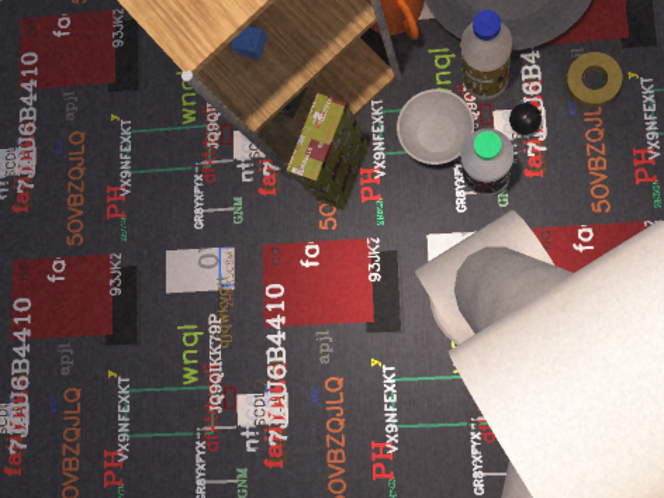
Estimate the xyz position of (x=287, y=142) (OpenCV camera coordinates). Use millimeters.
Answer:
(-58, -139, 1069)

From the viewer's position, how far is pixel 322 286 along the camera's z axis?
1.046 metres

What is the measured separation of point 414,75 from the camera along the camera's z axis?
105.9 cm

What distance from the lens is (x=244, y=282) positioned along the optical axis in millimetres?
1065

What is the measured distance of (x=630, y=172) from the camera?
0.995m

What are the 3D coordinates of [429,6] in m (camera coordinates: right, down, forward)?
(0.126, -0.314, 1.041)

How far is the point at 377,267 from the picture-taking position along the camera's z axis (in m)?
1.036

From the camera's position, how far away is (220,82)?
2.916 ft

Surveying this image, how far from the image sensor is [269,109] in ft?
2.871

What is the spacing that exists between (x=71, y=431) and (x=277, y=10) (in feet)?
1.958

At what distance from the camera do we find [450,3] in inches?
41.37

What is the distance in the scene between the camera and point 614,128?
1.005 m

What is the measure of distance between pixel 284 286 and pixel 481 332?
68.2 cm

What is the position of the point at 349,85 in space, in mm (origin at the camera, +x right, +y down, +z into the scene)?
(23, -214, 1064)
